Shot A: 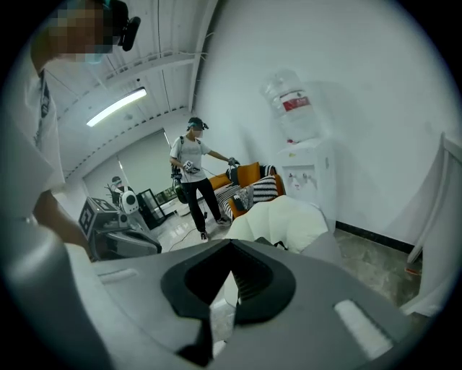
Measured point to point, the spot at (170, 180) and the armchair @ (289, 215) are 3.28 m apart.
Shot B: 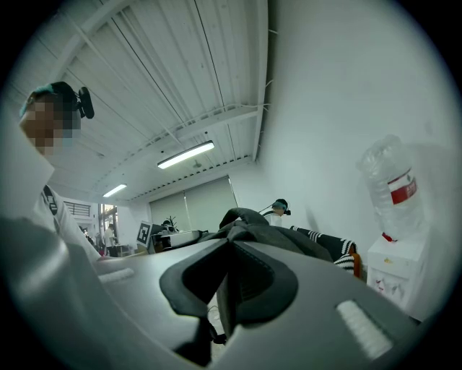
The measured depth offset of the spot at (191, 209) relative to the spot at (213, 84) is 2.29 m.
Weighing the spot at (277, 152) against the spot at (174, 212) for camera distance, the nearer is the spot at (277, 152).
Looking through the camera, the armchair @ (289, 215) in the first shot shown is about 0.64 m away.
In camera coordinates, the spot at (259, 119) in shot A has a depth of 1.08 m.
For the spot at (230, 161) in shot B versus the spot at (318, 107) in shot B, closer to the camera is the spot at (318, 107) in shot B.
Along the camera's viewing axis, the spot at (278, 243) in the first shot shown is 0.64 m out.
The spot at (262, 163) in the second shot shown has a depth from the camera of 2.91 m.
